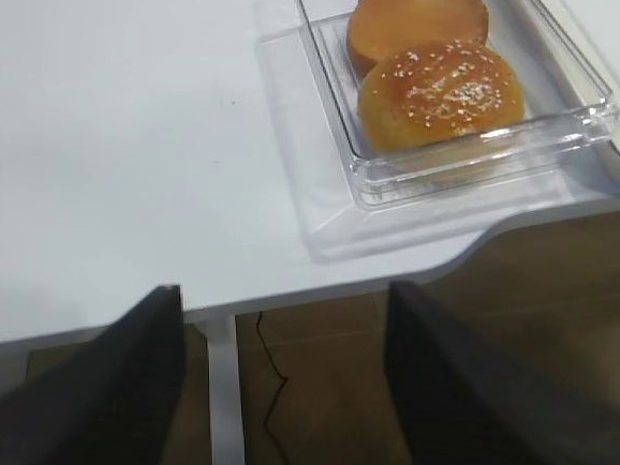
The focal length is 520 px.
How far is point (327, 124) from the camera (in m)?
0.347
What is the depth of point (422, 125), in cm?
28.7
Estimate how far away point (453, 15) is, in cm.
35.2
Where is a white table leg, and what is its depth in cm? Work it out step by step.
Location: (226, 404)
Endpoints: (210, 407), (241, 404)
Span in pixels = √((241 - 210)² + (407 - 404)²) = 31 px
Real span ≈ 6.3 cm
Distance from the camera = focal length × real span / span in pixels = 520 × 6.3 / 31 = 105.7 cm
